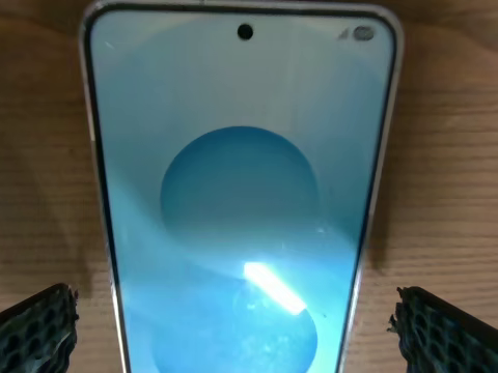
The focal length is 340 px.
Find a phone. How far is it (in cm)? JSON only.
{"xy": [243, 88], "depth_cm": 7.6}
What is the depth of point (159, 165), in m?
0.080
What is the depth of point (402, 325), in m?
0.094
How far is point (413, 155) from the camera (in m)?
0.094
